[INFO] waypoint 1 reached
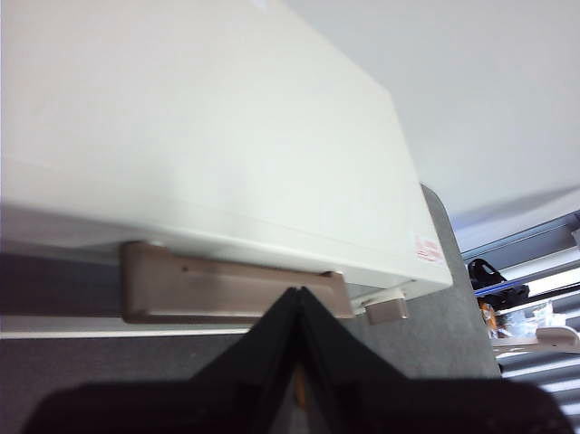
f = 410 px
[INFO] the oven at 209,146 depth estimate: 188 mm.
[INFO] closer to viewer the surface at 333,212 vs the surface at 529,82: The surface at 333,212.
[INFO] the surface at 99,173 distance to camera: 140 mm.
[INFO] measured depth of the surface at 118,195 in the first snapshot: 142 mm.
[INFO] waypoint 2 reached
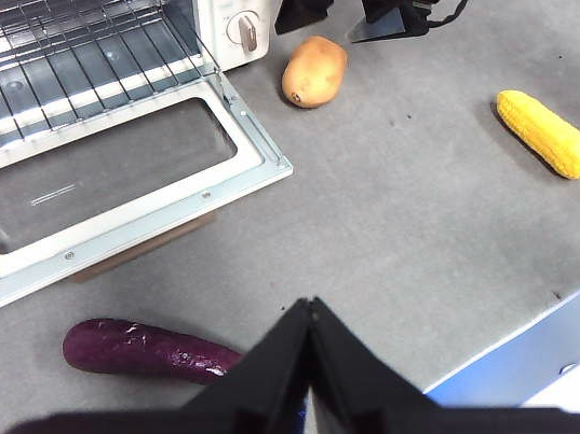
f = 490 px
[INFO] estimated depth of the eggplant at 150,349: 393 mm.
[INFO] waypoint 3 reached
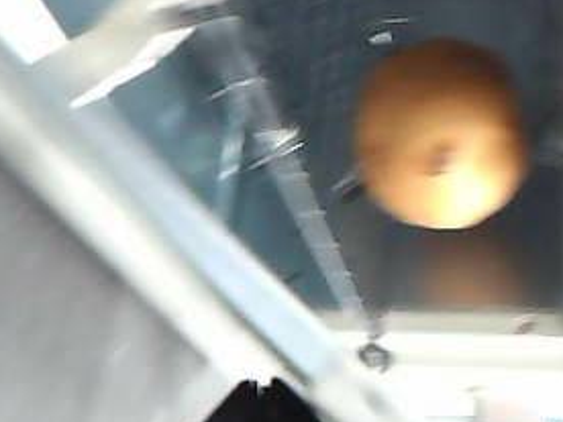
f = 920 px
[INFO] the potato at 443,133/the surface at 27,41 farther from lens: The potato at 443,133.
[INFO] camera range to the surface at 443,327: 380 mm.
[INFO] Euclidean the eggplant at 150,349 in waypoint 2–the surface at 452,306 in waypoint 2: 276 mm.
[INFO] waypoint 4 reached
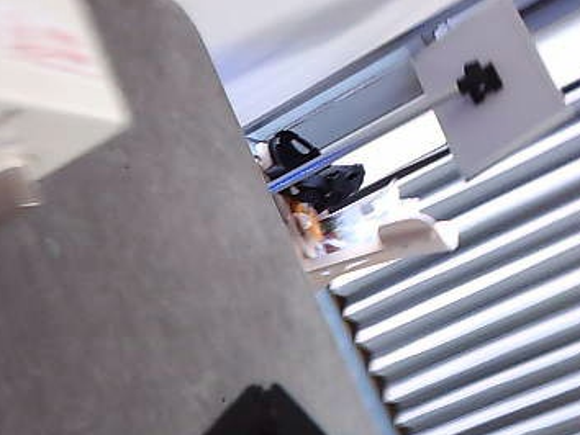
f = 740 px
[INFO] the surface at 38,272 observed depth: 535 mm.
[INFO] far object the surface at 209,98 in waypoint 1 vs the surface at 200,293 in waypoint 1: The surface at 209,98 in waypoint 1.
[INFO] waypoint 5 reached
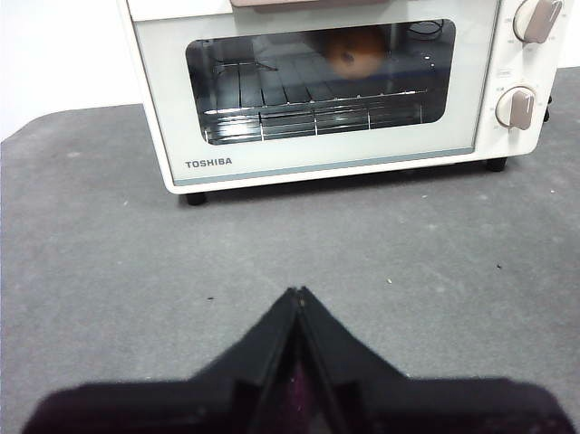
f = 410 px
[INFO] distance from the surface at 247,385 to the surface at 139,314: 260 mm.
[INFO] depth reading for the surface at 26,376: 259 mm.
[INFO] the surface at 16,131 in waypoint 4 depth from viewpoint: 244 mm.
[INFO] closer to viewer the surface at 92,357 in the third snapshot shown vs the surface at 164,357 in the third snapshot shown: The surface at 92,357 in the third snapshot shown.
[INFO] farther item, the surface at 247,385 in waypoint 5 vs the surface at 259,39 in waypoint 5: The surface at 259,39 in waypoint 5.
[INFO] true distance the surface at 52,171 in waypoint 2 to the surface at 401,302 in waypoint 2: 365 mm.
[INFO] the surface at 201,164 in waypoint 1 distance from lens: 178 mm.
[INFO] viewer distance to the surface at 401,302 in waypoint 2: 463 mm.
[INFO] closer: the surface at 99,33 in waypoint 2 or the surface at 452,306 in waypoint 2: The surface at 452,306 in waypoint 2.
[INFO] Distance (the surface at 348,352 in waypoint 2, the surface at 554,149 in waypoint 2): 519 mm.
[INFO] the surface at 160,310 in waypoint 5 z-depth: 300 mm.
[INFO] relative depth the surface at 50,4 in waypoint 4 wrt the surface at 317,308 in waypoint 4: -775 mm.
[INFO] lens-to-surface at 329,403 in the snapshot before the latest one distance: 926 mm.
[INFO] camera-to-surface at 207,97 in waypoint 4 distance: 1016 mm.
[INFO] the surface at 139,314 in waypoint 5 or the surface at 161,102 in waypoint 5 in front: The surface at 139,314 in waypoint 5.
